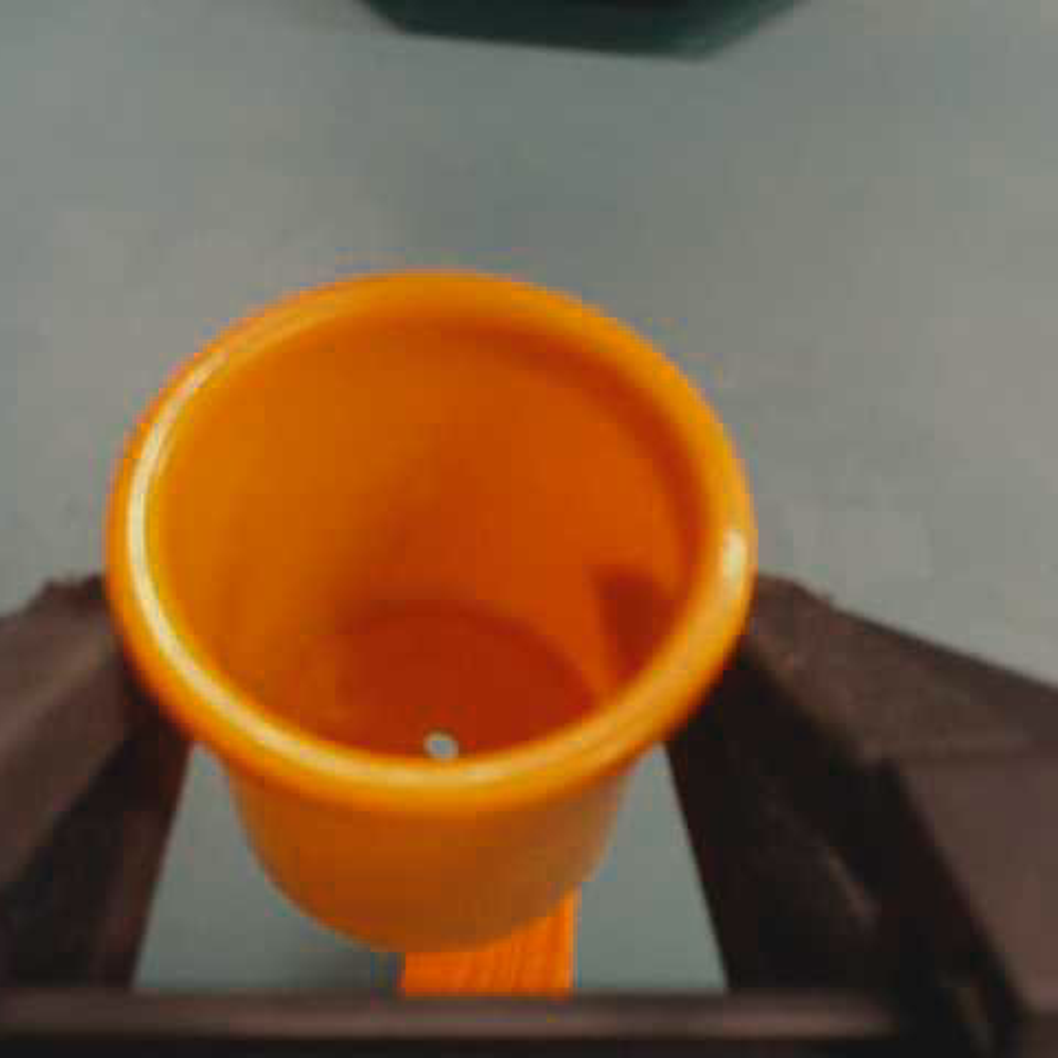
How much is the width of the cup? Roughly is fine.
approximately 5 cm
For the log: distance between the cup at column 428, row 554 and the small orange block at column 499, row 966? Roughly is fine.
approximately 7 cm
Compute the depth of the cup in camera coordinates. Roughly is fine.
approximately 15 cm
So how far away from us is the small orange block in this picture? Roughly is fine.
approximately 20 cm
